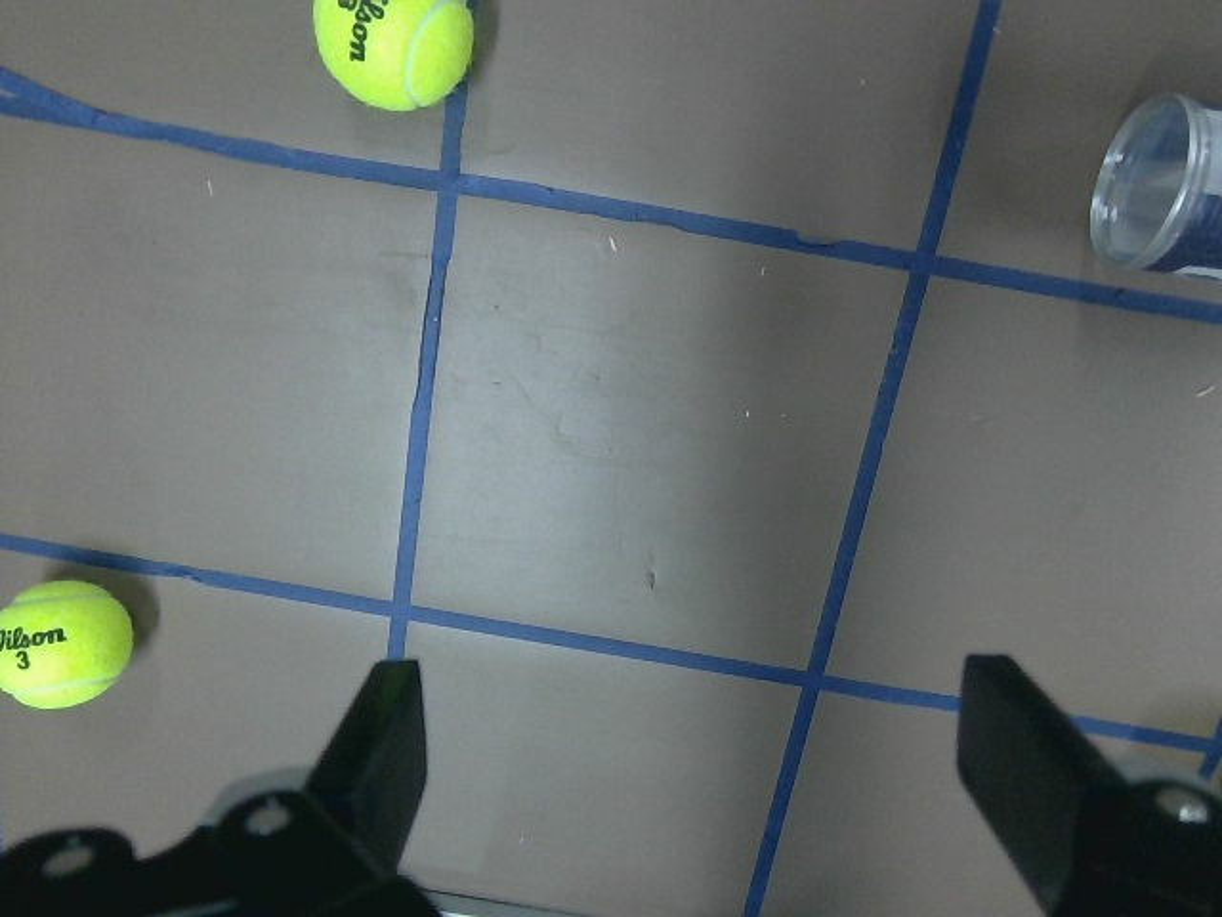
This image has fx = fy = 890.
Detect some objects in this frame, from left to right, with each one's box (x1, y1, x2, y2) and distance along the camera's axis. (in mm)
- yellow tennis ball: [0, 581, 134, 709]; 458 mm
- yellow tennis ball: [313, 0, 474, 111]; 373 mm
- clear plastic container: [1090, 94, 1222, 279]; 397 mm

